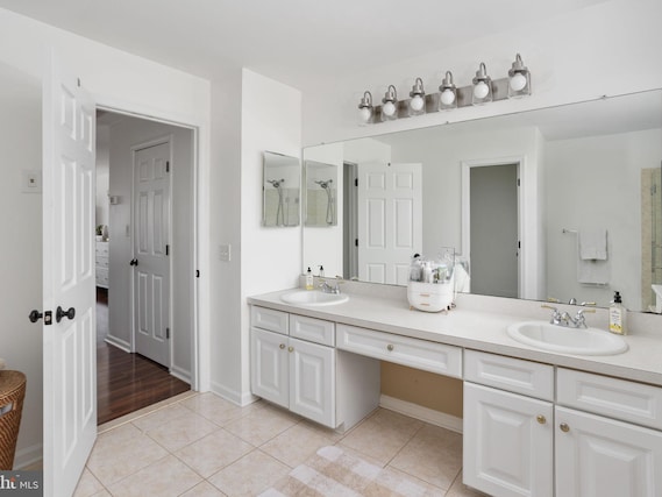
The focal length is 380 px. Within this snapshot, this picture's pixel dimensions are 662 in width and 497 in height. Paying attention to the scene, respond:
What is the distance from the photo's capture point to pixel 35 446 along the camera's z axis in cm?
205

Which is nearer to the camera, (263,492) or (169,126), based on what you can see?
(263,492)

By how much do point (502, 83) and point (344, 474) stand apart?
2277mm

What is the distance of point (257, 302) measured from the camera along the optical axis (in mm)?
2629

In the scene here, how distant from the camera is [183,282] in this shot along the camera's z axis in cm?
320

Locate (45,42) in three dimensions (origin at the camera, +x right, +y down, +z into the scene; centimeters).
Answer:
(-155, -112, 207)

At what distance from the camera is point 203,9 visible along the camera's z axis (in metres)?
1.94

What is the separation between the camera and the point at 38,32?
80.6 inches

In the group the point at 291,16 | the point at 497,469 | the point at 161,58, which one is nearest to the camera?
the point at 497,469

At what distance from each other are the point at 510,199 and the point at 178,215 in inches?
100

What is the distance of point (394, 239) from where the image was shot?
2634 millimetres

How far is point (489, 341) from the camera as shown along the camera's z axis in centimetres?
164

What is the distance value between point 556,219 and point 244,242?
1.95 metres

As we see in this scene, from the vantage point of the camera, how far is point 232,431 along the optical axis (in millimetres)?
2366

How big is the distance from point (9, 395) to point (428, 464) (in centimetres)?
201

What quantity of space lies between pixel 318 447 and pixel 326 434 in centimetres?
14

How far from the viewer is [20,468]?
6.51ft

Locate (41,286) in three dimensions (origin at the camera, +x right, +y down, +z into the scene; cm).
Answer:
(-158, 21, 208)

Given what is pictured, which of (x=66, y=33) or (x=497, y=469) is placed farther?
(x=66, y=33)

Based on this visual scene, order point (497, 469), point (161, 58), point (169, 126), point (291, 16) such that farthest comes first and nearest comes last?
point (169, 126)
point (161, 58)
point (291, 16)
point (497, 469)

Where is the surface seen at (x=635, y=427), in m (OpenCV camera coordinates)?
(1.08, 0.64, 1.33)

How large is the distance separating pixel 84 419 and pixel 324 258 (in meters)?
1.79

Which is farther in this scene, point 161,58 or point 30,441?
point 161,58
